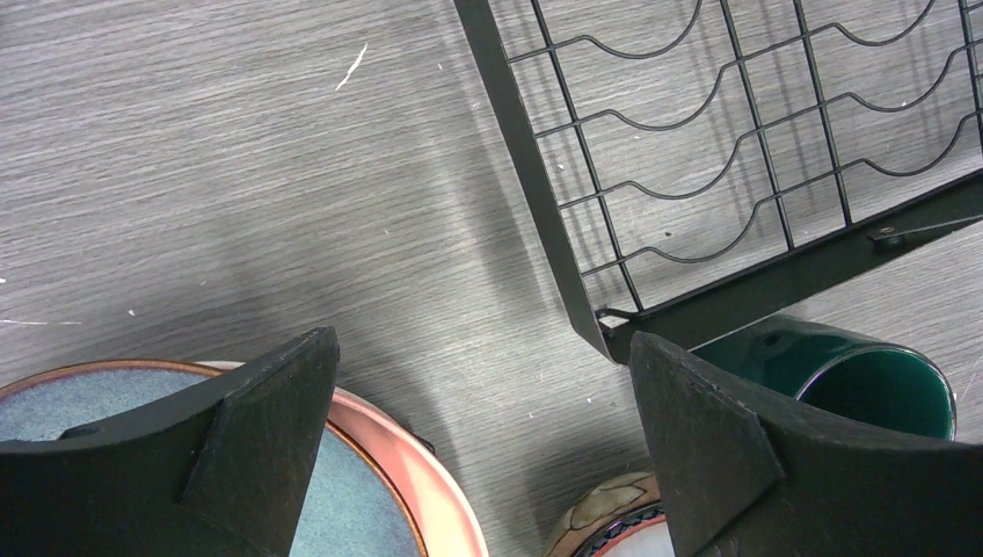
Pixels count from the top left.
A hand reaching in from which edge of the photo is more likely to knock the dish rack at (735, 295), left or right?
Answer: right
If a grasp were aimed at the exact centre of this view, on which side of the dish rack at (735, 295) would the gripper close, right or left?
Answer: left
